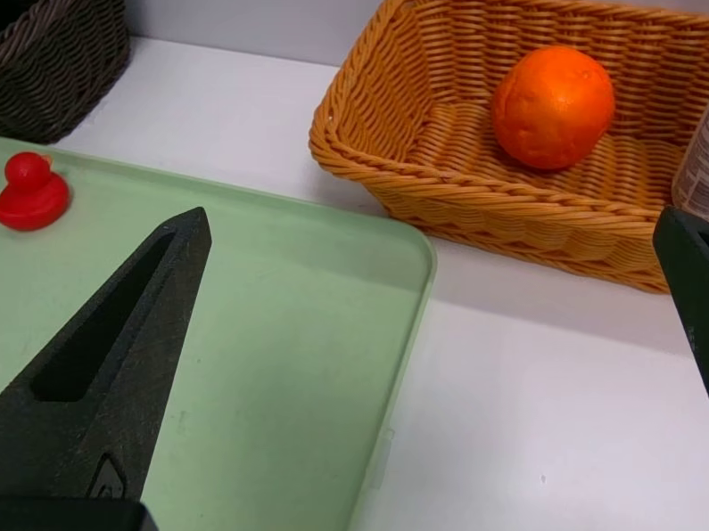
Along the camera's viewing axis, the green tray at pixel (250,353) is 33 cm out.
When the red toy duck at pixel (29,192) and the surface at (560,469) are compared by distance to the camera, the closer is the surface at (560,469).
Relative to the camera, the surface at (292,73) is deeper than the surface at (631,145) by 9 cm.
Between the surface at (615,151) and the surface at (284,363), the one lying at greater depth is the surface at (615,151).
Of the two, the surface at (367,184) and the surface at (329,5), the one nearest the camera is the surface at (367,184).
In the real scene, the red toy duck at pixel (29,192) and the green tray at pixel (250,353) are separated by 19 cm, point to point.
